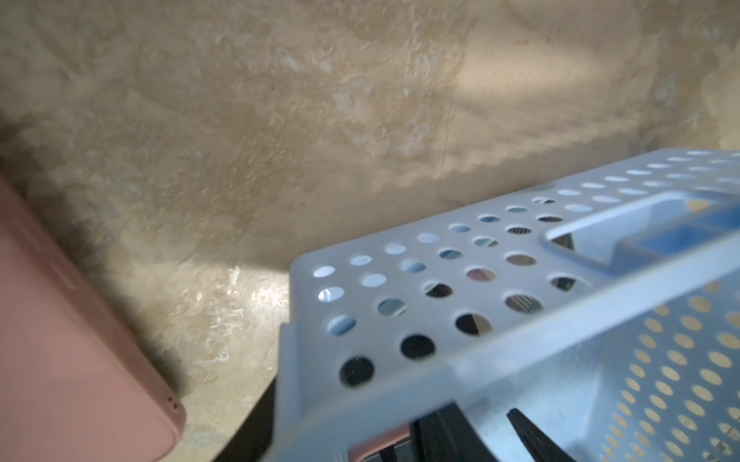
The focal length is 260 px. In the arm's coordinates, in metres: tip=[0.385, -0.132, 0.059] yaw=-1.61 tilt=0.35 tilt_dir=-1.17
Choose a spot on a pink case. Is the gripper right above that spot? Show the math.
Pink case: at (88, 405)
Spot straight below the gripper: (335, 306)
Error right in the picture ≈ -0.097 m
Error up in the picture ≈ -0.011 m
Picture right, in the arm's axes = (cos(yaw), sin(yaw)) = (cos(-1.61), sin(-1.61)) = (-0.039, -0.999)
Picture up, in the arm's axes = (-sin(yaw), cos(yaw)) = (0.999, -0.039)
Move = error right · picture right + error up · picture up = -0.097 · (-0.039, -0.999) + (-0.011) · (0.999, -0.039) = (-0.007, 0.097) m
Target = tip + move = (0.385, -0.132) + (-0.007, 0.097) = (0.378, -0.035) m
Length of the move = √((-0.007)² + 0.097²) = 0.097 m
Lined up (within 0.02 m)? 0.097 ≥ 0.02, so no
